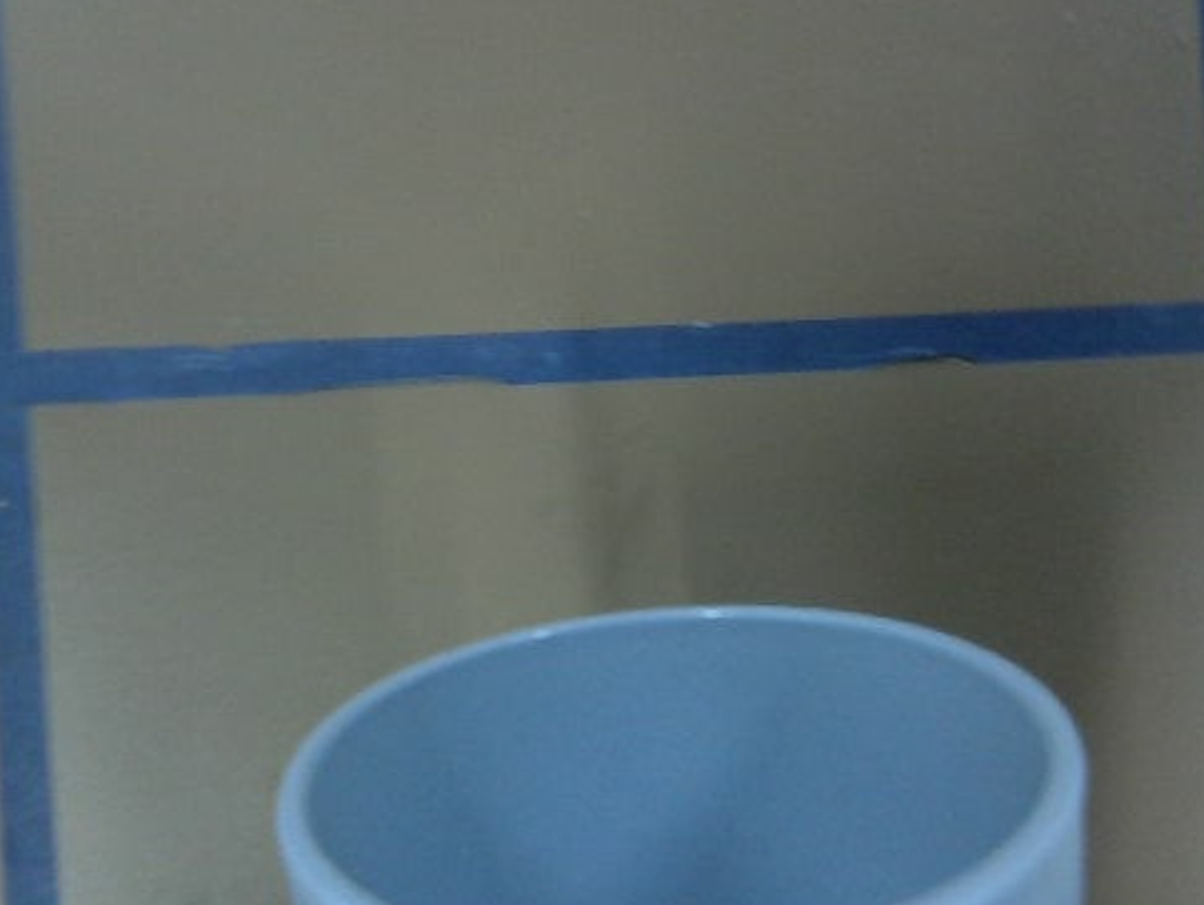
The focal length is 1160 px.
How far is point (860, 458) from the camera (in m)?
0.220
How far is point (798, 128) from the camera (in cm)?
21.8
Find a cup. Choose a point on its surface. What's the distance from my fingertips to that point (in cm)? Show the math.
Where the fingertips would meet: pixel (668, 894), depth ≈ 16.0 cm
Cup: pixel (695, 836), depth ≈ 16.5 cm
Forward = object depth − fingertip depth = 16.5 − 16.0 = 0.5 cm
Right of the fingertips ≈ 0.4 cm
Down from the fingertips ≈ -0.7 cm
Total distance = √(forward² + right² + down²) = √(0.5² + 0.4² + (-0.7)²) = 0.9 cm
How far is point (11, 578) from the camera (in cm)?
21.0
